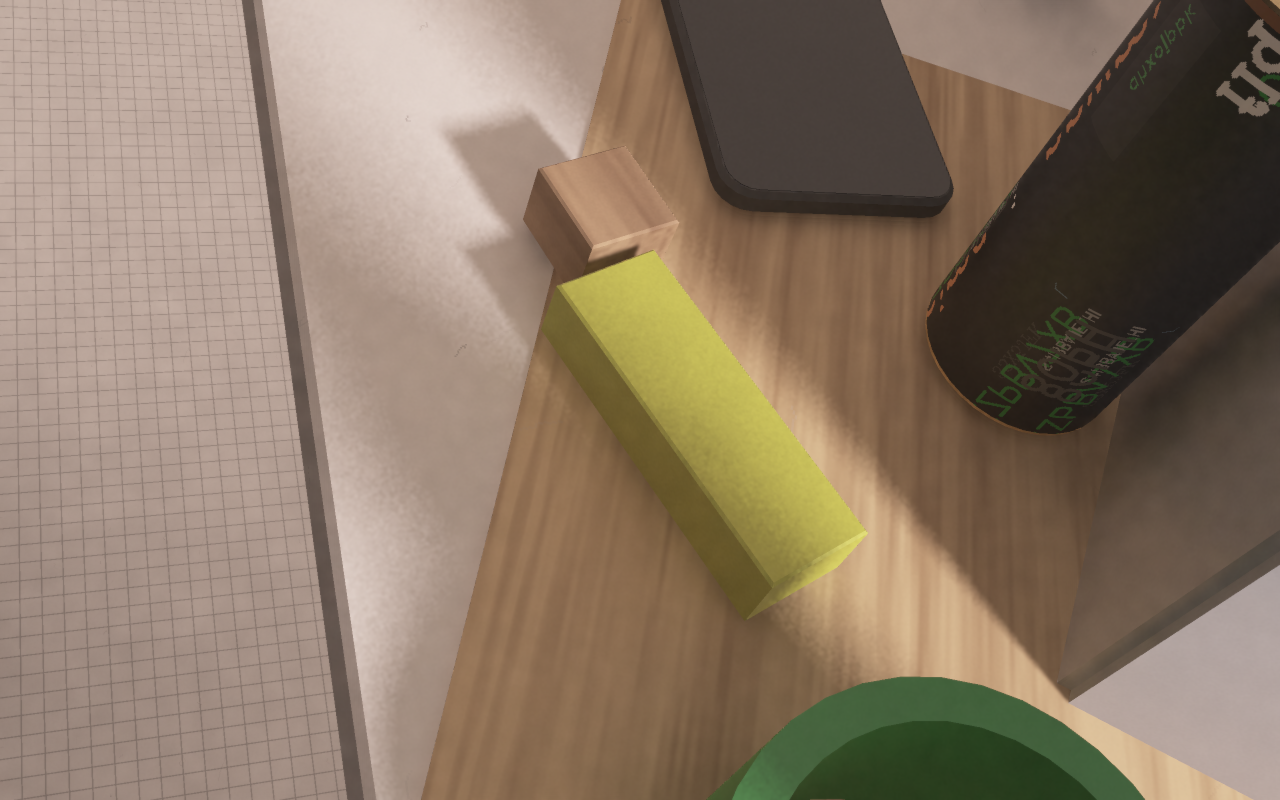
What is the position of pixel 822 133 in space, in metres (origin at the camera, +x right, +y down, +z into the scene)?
(0.051, -0.075, 0.367)

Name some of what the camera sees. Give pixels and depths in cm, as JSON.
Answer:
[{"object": "block", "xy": [700, 432], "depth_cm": 28.7}]

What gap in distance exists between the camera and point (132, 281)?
1.027 metres

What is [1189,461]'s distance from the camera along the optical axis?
11.42 inches

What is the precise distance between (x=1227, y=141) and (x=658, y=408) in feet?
0.414

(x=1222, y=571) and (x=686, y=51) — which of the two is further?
(x=686, y=51)

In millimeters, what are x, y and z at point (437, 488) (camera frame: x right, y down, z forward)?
(-44, 19, 284)

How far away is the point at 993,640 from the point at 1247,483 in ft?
0.228

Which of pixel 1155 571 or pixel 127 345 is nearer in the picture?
pixel 1155 571

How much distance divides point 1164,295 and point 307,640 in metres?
0.739

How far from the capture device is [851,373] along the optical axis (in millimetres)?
333

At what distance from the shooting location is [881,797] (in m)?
0.267

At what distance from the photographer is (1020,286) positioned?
11.98 inches

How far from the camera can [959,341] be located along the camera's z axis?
1.073 feet

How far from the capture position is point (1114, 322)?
0.295 m

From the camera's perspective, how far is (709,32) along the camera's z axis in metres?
0.378

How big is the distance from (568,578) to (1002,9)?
0.271 m

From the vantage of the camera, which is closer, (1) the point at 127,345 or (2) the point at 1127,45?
(2) the point at 1127,45
